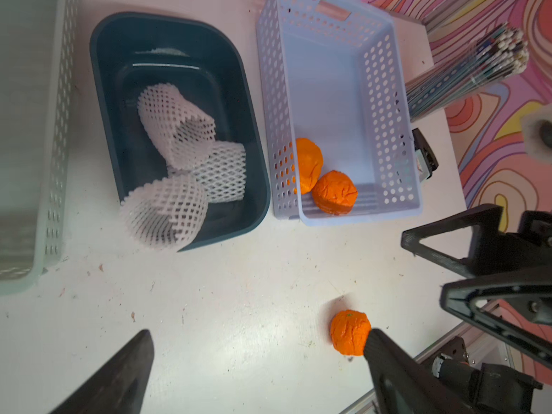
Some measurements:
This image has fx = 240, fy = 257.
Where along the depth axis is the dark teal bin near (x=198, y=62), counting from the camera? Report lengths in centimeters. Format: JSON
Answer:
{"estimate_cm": 33.1}
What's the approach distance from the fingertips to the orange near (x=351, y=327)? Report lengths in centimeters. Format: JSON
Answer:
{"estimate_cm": 18.1}
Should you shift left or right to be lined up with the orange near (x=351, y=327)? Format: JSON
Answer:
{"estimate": "right"}
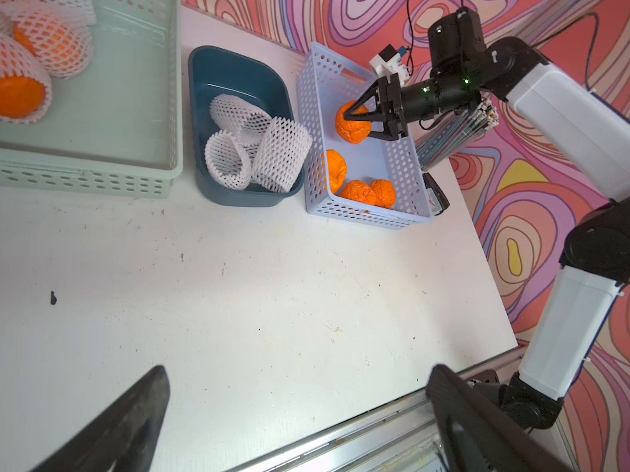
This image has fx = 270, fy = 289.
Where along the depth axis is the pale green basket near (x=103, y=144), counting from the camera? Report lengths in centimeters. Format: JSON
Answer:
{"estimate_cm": 35.1}
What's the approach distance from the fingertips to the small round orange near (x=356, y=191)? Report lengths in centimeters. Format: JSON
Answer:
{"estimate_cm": 39.6}
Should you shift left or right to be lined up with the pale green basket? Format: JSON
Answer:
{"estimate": "left"}
